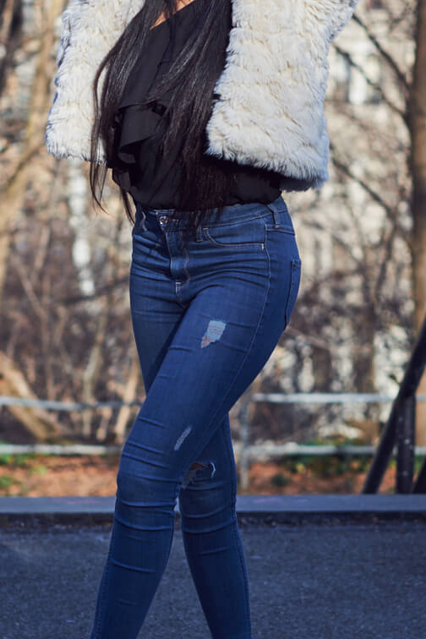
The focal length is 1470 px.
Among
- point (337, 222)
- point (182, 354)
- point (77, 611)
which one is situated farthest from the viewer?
point (337, 222)

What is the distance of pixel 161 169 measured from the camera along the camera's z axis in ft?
8.85

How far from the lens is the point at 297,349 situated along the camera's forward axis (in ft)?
88.6

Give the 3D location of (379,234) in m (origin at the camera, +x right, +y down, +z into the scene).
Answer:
(3.01, -1.54, 26.56)

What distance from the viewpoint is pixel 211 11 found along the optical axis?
9.05 feet

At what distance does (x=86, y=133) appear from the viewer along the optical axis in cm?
281

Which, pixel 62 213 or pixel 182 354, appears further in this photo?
pixel 62 213

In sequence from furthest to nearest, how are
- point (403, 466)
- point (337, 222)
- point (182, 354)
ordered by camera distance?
point (337, 222)
point (403, 466)
point (182, 354)

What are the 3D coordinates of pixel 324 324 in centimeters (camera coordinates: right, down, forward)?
(190, 9, 2493)

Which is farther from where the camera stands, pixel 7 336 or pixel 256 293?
pixel 7 336

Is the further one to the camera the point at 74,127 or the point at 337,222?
the point at 337,222

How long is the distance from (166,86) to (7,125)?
14.4 metres

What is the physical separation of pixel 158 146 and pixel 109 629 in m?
0.88

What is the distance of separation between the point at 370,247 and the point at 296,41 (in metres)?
19.8

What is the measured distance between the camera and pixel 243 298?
8.82ft

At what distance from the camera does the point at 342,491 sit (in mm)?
11418

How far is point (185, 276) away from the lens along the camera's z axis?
274cm

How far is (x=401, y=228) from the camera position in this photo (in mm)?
16169

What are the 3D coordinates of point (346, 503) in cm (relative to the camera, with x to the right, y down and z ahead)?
(48, 66, 531)

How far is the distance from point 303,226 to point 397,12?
713 centimetres

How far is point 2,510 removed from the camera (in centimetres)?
512

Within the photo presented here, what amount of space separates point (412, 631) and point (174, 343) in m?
1.59

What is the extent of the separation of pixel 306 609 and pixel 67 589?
686 millimetres
